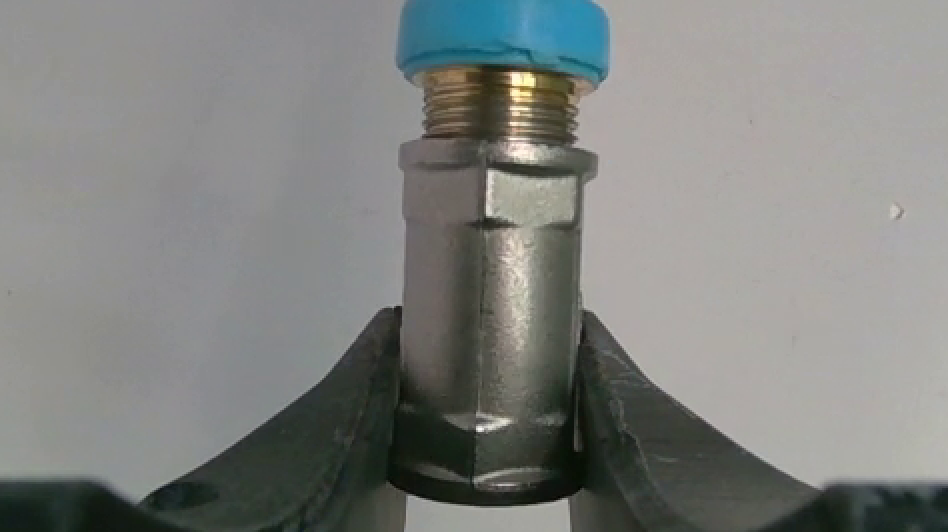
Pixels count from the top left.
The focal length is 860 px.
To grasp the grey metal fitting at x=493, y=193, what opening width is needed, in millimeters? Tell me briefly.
Width-wise, the grey metal fitting at x=493, y=193 comes in at 23 millimeters.
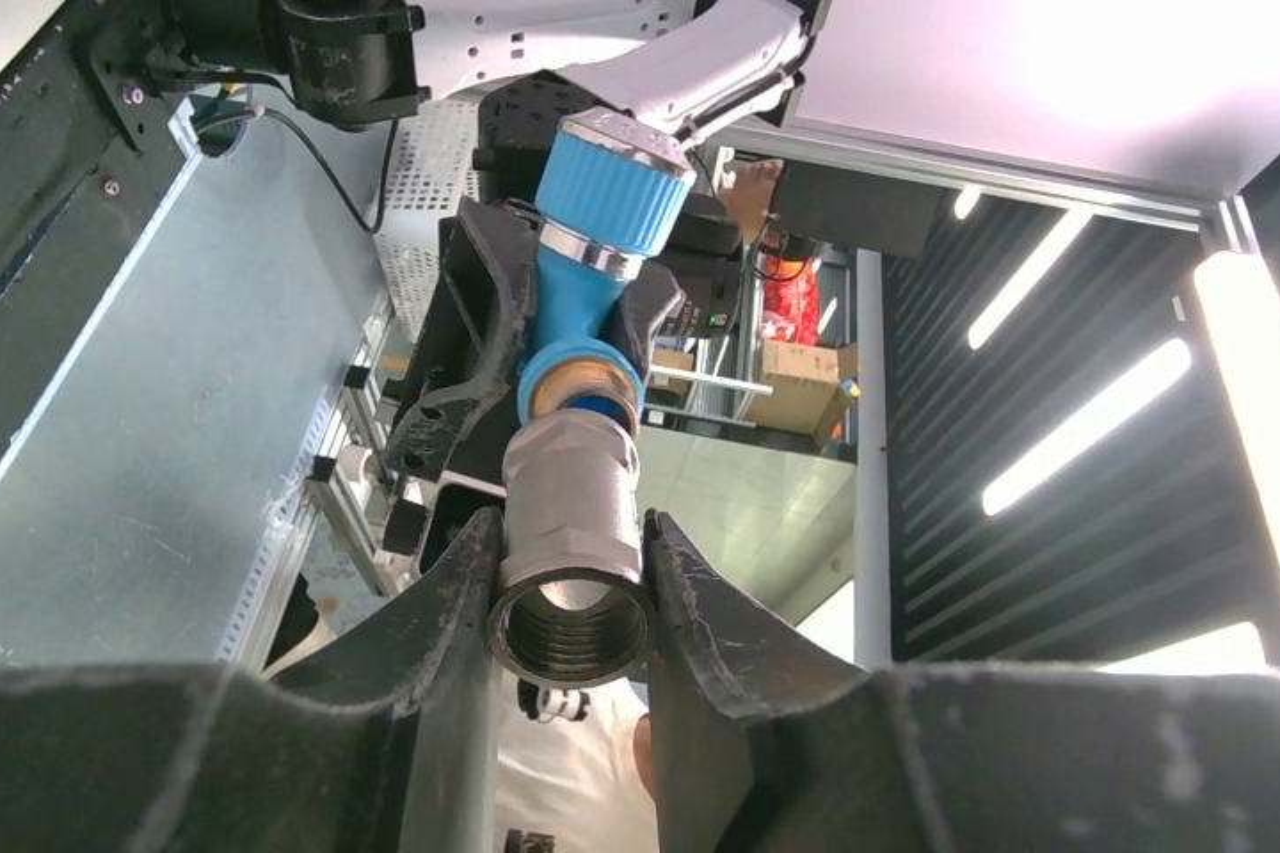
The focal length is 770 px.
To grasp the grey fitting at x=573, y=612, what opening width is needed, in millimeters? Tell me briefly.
Width-wise, the grey fitting at x=573, y=612 comes in at 21 millimeters.
